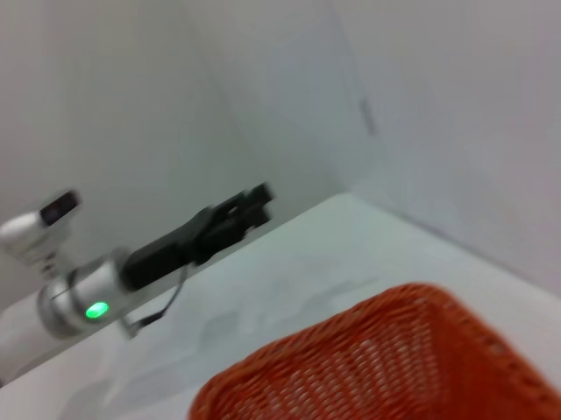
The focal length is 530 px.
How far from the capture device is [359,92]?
60.3 centimetres

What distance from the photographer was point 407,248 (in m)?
0.60

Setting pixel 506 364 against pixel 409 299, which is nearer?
pixel 506 364

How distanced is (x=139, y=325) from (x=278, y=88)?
1.293ft

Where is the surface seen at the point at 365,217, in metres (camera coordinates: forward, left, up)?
(0.711, -0.107, -0.008)

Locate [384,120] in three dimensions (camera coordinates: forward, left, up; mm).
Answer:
(579, -107, 99)

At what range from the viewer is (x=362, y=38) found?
1.784 ft

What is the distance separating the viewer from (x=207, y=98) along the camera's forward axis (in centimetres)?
83.3

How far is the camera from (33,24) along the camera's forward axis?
2.359ft

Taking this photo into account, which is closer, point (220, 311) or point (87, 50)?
point (220, 311)

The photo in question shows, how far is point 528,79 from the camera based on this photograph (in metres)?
0.36

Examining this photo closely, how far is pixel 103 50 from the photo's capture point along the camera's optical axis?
30.00 inches

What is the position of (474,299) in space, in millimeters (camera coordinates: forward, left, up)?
(474, -167, -79)

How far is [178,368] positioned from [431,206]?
1.080 feet

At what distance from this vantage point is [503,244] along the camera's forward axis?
478 mm

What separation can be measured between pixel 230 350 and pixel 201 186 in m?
0.38

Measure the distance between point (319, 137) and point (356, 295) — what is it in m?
0.27

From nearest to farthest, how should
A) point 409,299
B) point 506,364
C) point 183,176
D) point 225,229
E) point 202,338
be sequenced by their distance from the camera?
point 506,364
point 409,299
point 225,229
point 202,338
point 183,176

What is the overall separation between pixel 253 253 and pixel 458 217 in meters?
0.32

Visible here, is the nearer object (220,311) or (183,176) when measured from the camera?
(220,311)

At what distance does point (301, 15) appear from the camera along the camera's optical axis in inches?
24.12

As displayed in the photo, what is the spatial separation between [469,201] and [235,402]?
283mm

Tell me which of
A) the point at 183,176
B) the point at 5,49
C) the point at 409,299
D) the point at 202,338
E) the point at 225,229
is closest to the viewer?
the point at 409,299
